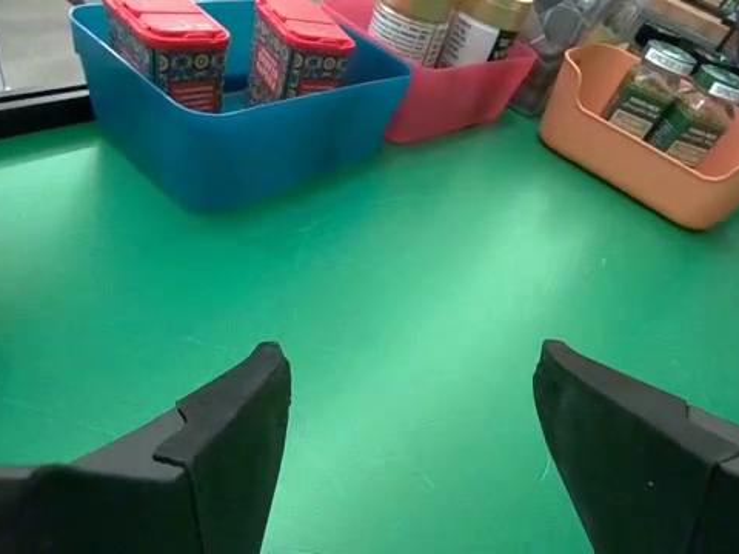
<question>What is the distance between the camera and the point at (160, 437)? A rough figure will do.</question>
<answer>Roughly 6 cm.</answer>
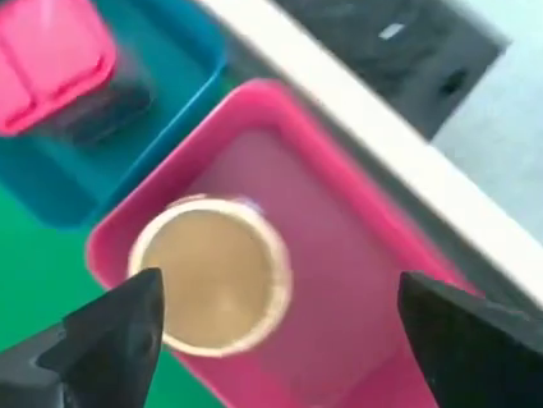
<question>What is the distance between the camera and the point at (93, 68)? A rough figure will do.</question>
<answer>Roughly 17 cm.</answer>
